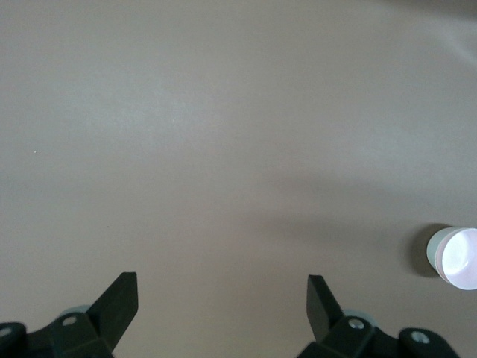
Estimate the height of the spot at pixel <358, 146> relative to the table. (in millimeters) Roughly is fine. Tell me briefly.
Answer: The spot at pixel <358, 146> is 0 millimeters above the table.
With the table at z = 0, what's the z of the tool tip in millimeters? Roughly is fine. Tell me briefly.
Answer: To bring its tips level with the table, the hand must descend 430 millimeters.
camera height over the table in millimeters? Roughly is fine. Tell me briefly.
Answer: The lens's height over the table is 585 millimeters.
